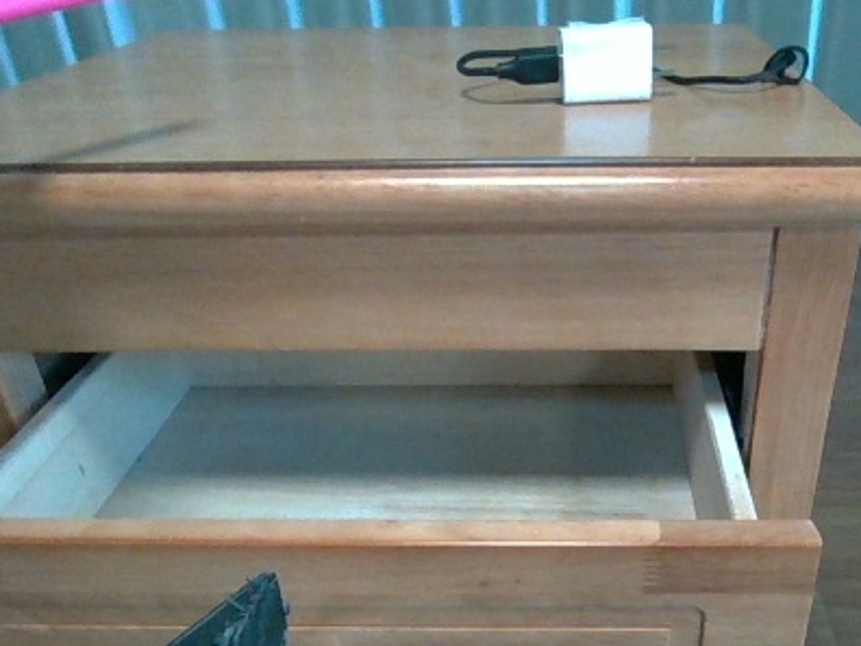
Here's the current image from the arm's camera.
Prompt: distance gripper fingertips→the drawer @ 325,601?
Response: Around 0.242 m.

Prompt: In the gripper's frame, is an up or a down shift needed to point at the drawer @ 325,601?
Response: Down.

